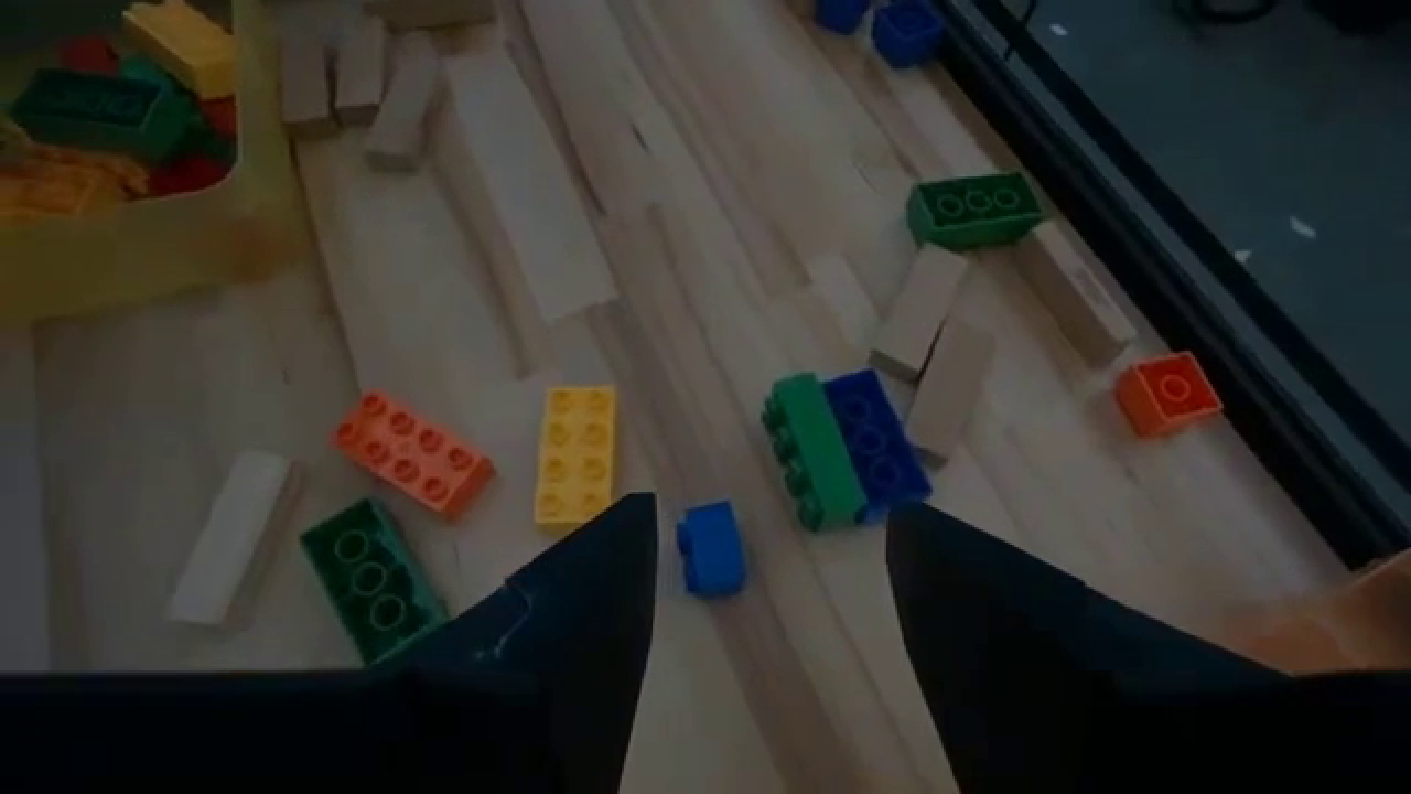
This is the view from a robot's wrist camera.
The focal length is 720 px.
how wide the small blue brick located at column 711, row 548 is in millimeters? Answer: 25mm
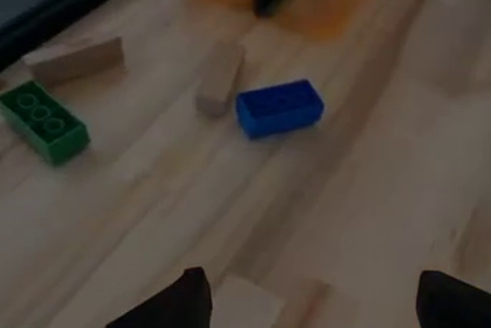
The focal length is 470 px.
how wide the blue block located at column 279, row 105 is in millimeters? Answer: 38mm
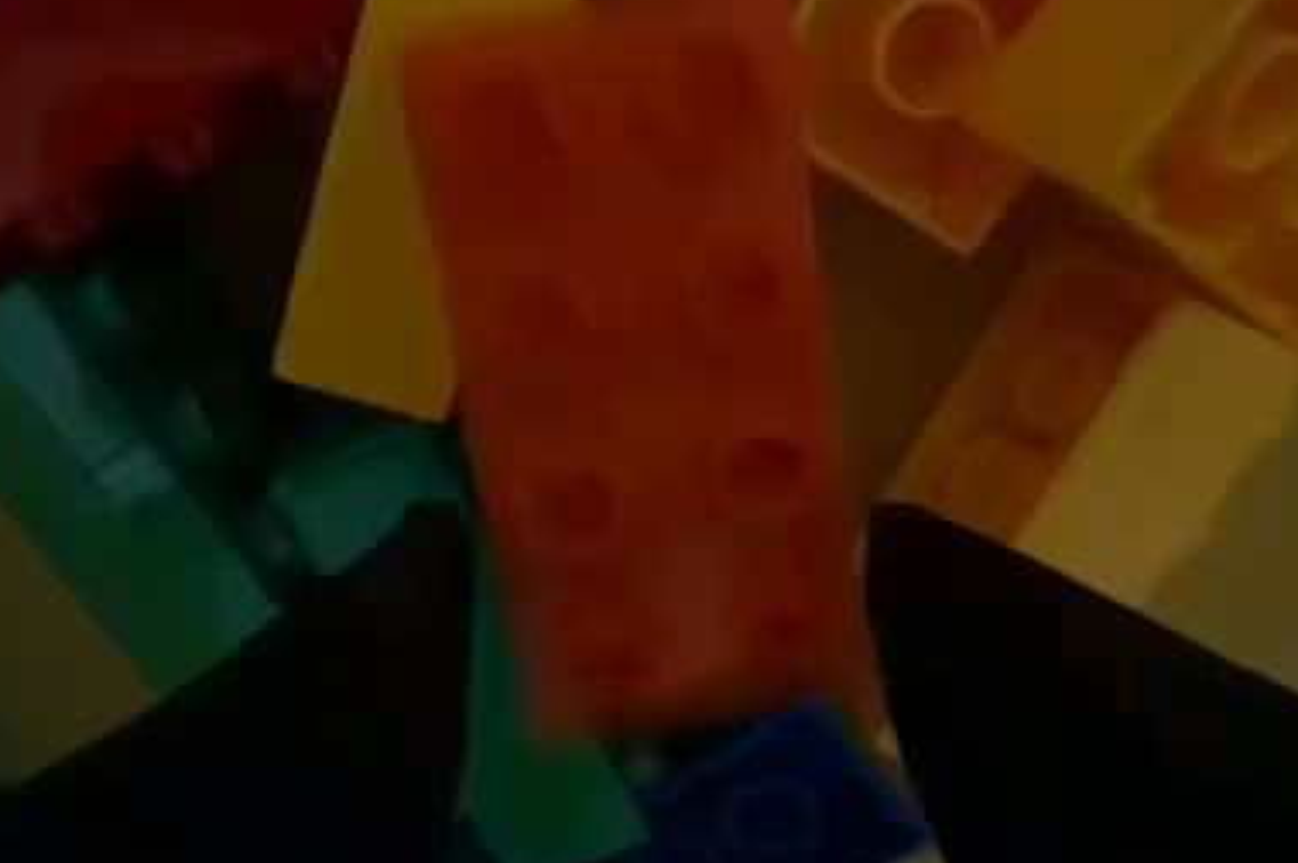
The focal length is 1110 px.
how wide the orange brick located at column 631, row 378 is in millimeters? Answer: 32mm
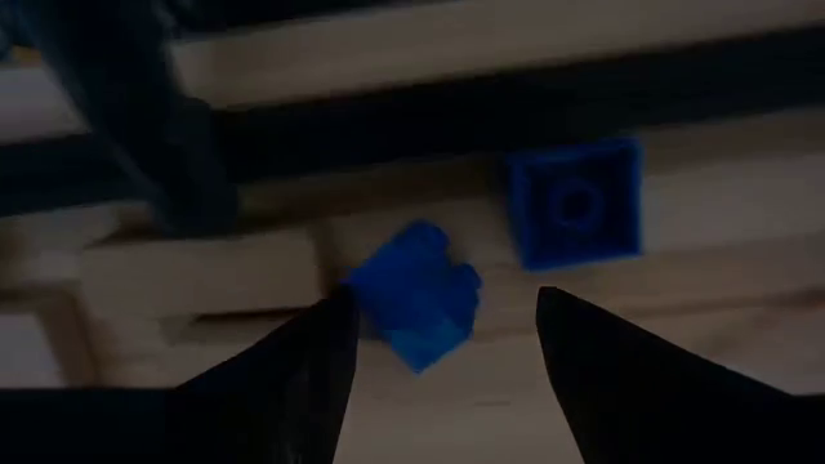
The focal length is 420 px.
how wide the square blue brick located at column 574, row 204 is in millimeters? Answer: 35mm
